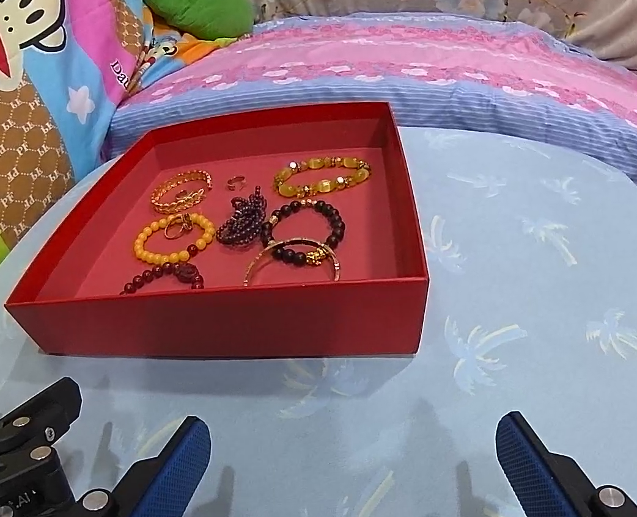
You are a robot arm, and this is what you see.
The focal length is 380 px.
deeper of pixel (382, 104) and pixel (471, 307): pixel (382, 104)
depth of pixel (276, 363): 18.1 cm
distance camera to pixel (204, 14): 76.5 cm
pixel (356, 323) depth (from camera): 16.0 cm
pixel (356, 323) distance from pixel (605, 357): 13.9 cm
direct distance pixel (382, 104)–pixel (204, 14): 73.0 cm
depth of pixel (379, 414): 15.5 cm
